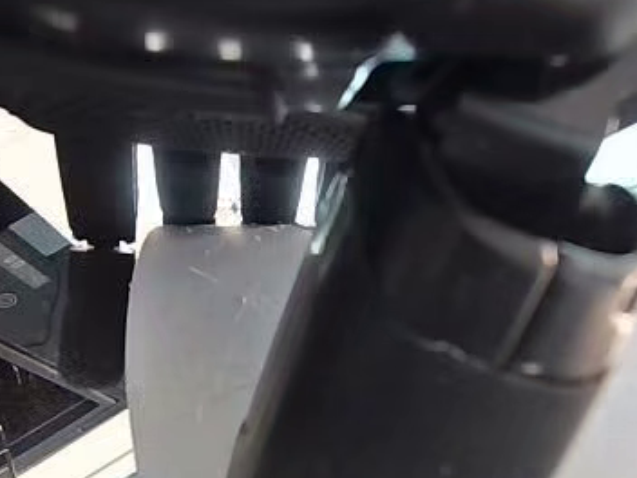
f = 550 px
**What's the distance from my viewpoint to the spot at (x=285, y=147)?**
about 8.4 cm

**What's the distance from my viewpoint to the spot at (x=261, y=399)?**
about 6.6 cm

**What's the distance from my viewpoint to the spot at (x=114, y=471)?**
about 73.2 cm

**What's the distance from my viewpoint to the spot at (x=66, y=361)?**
about 11.9 cm

